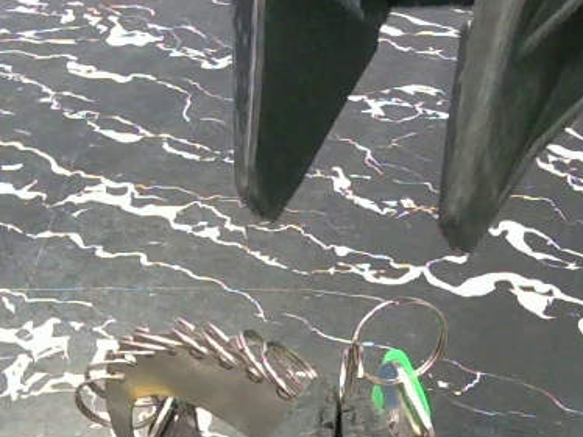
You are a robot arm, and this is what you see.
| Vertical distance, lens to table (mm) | 230 |
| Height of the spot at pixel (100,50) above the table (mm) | 0 |
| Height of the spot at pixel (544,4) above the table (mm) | 178 |
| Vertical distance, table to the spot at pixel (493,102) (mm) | 169 |
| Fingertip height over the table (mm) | 108 |
